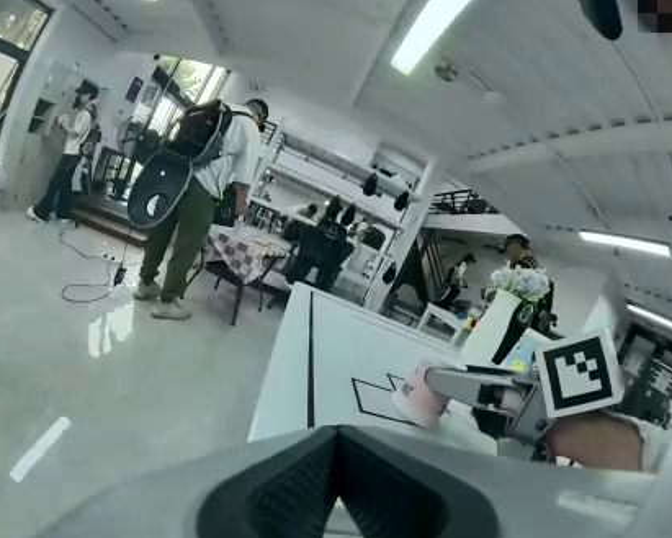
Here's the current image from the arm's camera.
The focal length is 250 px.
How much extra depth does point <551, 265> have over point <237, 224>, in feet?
That's about 6.9 ft.
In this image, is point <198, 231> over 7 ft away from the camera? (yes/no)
No
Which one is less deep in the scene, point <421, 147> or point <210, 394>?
Point <210, 394> is closer to the camera.
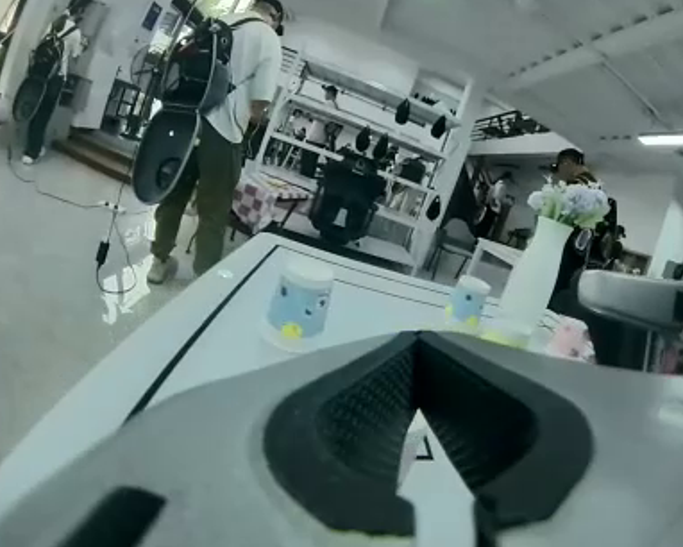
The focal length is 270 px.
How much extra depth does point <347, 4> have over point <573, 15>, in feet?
That's about 4.2 ft.
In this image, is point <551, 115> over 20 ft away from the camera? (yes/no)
No
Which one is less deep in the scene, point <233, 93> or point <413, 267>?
Point <233, 93> is closer to the camera.
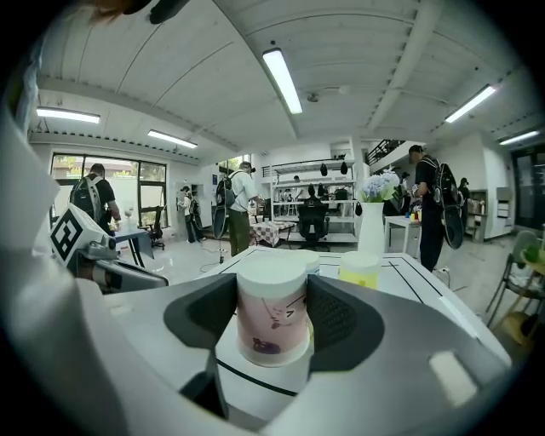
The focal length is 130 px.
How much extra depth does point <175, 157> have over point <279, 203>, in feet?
That's about 1.9 ft.
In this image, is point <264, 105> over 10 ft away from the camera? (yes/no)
No
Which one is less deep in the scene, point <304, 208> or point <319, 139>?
Point <304, 208> is closer to the camera.
